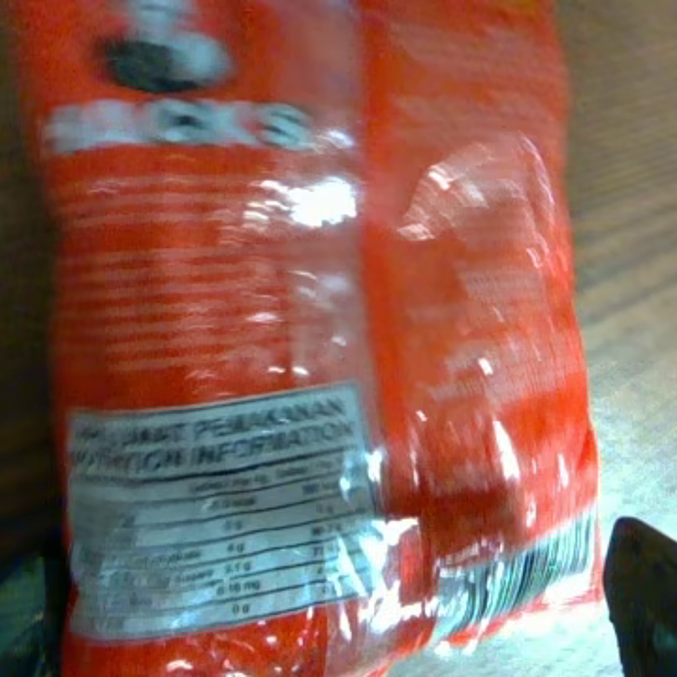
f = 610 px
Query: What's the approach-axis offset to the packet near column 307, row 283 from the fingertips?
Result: 11 mm.
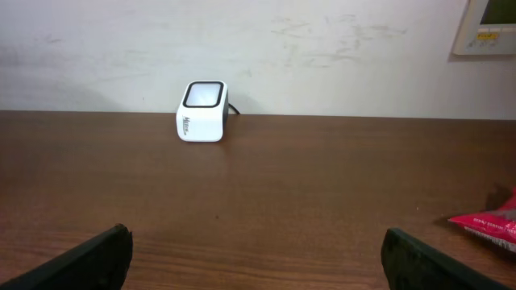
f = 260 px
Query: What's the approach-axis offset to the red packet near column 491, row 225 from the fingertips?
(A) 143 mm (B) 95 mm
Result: A
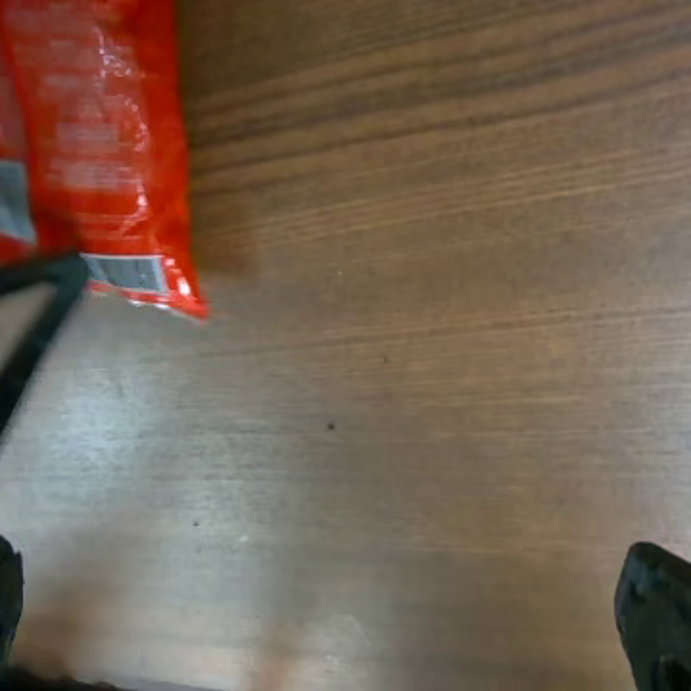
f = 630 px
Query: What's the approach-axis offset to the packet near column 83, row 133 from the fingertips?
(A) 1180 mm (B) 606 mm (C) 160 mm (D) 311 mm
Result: C
